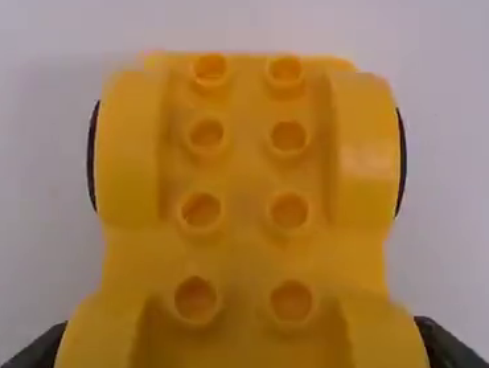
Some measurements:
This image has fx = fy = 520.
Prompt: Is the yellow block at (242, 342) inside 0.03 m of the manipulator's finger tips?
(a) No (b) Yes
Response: (b) Yes

